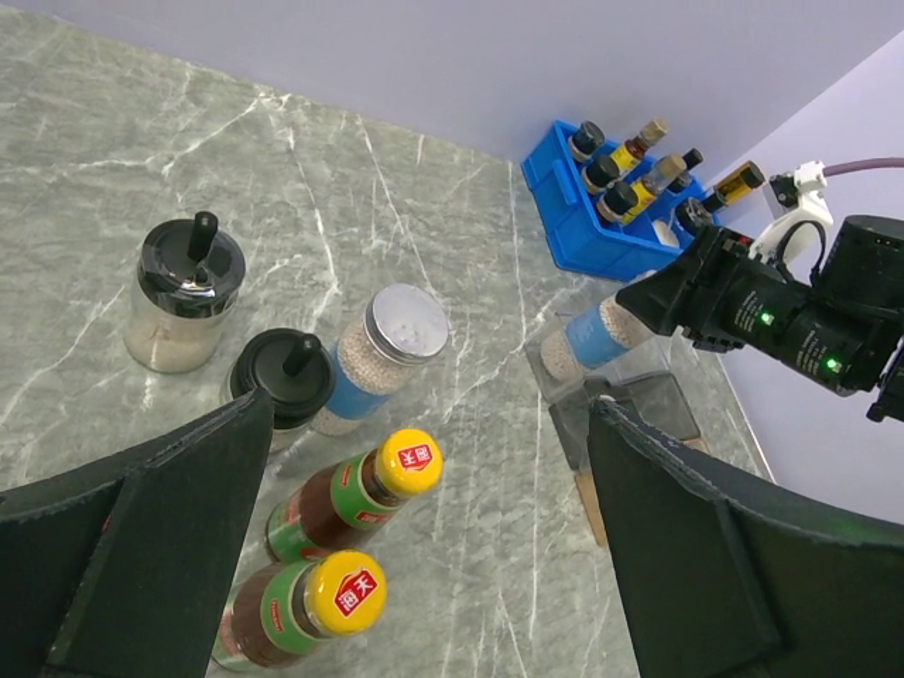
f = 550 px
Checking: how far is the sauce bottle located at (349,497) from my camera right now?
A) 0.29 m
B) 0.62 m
A
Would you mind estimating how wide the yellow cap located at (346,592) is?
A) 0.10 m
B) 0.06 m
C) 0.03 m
C
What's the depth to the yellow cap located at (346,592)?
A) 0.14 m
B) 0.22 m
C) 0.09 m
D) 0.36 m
B
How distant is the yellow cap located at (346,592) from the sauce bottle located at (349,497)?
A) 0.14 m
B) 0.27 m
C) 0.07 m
C
